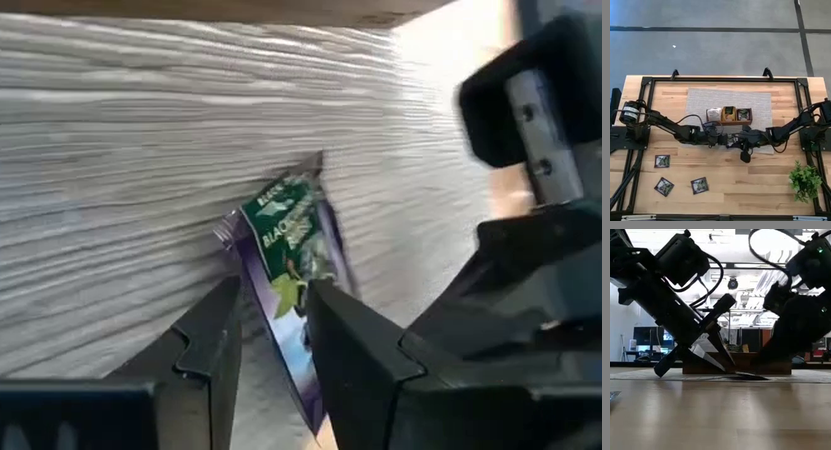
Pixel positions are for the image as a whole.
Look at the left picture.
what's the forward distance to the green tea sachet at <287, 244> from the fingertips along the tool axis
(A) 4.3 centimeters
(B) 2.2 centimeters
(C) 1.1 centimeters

(B) 2.2 centimeters

